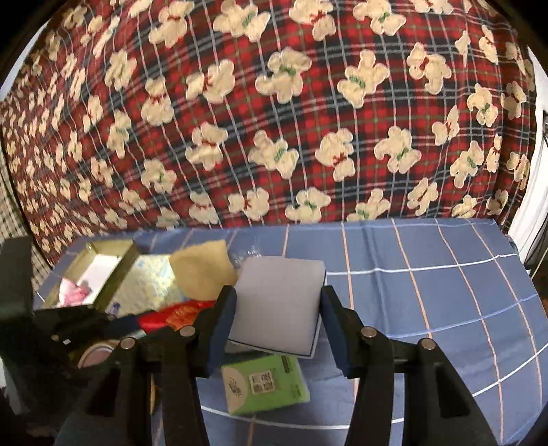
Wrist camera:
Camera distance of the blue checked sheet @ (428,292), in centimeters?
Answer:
I'd estimate 20.7 cm.
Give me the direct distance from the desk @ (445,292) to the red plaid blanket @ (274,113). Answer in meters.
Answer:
Around 0.325 m.
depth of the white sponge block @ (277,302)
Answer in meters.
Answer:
It's 0.116 m away.
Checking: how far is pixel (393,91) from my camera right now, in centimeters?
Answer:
Roughly 20.1 cm.
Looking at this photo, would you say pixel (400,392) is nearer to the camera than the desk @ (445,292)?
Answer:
yep
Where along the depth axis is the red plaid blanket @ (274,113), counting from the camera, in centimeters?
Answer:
The camera is 24.7 cm from the red plaid blanket @ (274,113).
